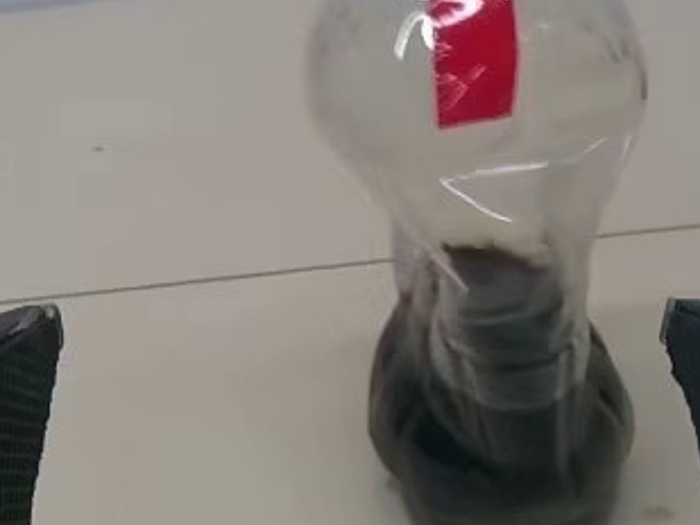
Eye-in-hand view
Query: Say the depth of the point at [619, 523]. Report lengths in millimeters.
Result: 192 millimeters
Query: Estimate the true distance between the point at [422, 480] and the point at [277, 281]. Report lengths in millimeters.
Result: 120 millimeters
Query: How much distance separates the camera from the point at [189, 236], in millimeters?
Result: 315 millimeters
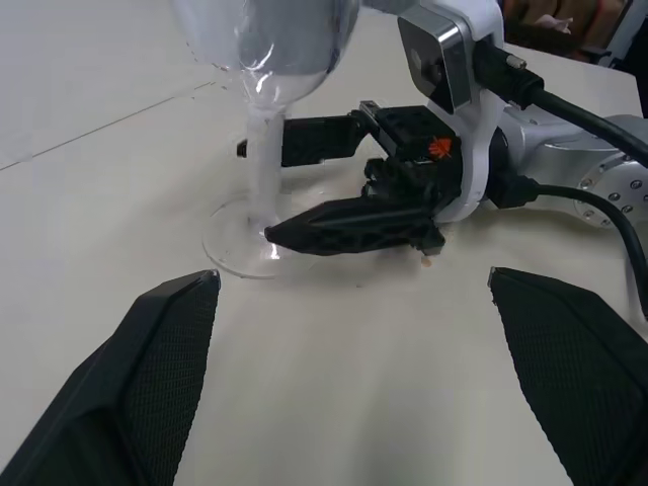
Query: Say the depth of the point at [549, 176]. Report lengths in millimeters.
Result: 225 millimeters
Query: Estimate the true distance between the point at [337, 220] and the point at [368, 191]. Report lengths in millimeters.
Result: 45 millimeters
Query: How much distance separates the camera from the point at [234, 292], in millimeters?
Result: 197 millimeters
